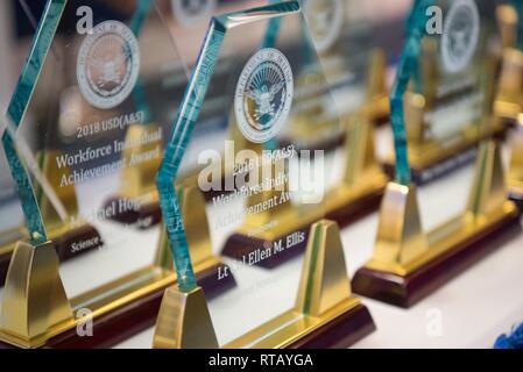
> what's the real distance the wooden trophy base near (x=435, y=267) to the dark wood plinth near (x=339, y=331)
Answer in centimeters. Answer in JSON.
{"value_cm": 11.1}
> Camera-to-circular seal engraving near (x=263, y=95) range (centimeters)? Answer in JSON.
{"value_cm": 84.8}
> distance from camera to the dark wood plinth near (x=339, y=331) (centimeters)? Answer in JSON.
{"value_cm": 91.2}
